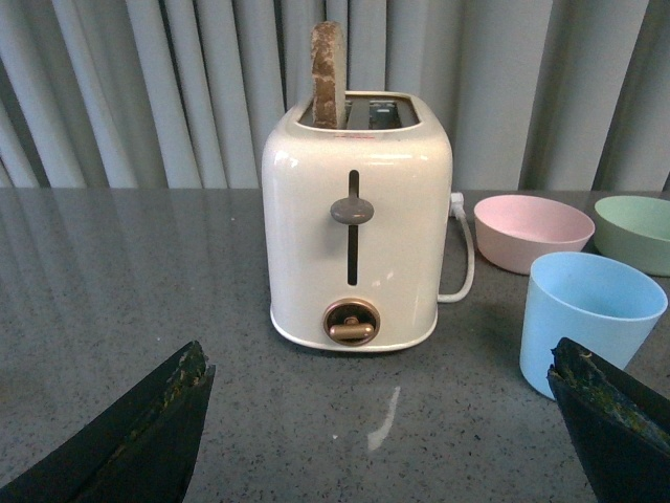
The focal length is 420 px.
At what distance from the camera does the toaster at (357,194) appear? Measure in centimeters. A rough figure will do. Answer: About 25 cm.
Which is the closer of the two, the pale pink round bowl at (545,227) or the pale green round bowl at (631,235)? Answer: The pale green round bowl.
Compute the norm of the vector from the toaster at (357,194) to the pale green round bowl at (631,235). Measure in centimeters. A rough figure will do. Answer: About 32 cm.
In the actual world, the cup at (589,299) is how far from the pale pink round bowl at (545,227)? Measure in centimeters. A rough figure will do. Answer: About 19 cm.
Judging by the image, how wide do you think the toaster at (357,194) is? Measure in centimeters. A rough figure will do. Answer: About 12 cm.
For this image, determine the depth of the cup at (589,299). Measure in centimeters. A rough figure will do. Answer: About 30 cm.
